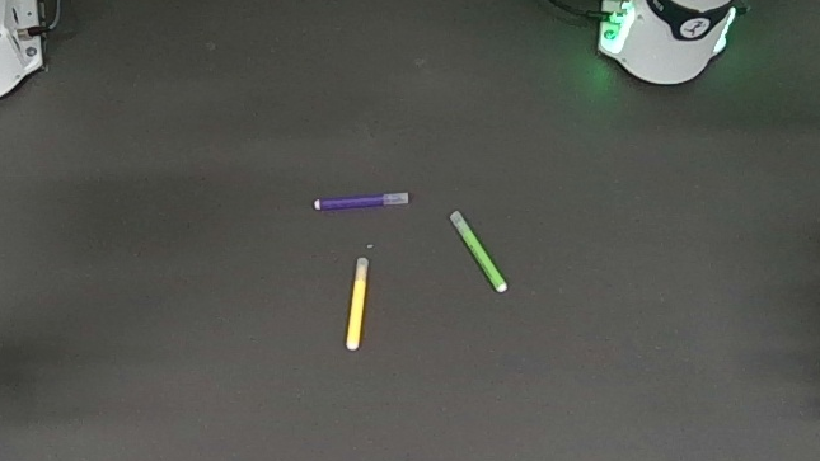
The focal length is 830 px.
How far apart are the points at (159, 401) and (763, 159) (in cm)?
90.7
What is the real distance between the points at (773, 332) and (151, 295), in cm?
82.6
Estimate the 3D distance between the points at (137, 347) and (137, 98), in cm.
39.9
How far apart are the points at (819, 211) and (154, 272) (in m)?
0.921
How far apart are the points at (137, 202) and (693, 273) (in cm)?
77.5
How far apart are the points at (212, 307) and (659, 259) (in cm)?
61.1
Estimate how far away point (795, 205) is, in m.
1.145
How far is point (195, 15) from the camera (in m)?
1.293
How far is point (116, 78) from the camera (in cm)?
127.1
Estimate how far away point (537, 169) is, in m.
1.179
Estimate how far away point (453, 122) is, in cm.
121.6
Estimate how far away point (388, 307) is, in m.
1.120
